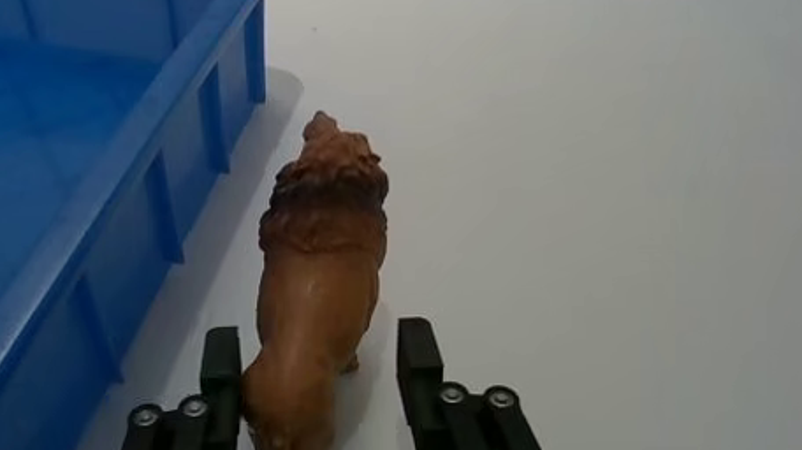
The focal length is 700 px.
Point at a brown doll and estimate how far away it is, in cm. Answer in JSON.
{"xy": [324, 224], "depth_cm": 17.7}
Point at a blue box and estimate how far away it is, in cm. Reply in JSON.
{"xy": [62, 51], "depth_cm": 32.7}
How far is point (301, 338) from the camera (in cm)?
16.5
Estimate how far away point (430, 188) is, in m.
0.271
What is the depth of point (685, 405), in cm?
20.5
